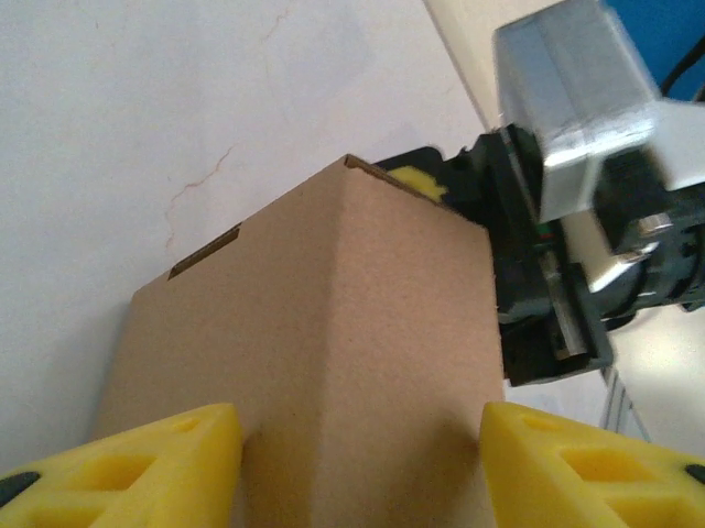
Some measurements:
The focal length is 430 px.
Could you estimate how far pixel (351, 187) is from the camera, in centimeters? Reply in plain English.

Pixel (351, 187) sits 11 centimeters from the camera.

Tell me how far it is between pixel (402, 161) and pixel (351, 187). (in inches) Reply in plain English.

Pixel (351, 187) lies at a distance from pixel (402, 161) of about 2 inches.

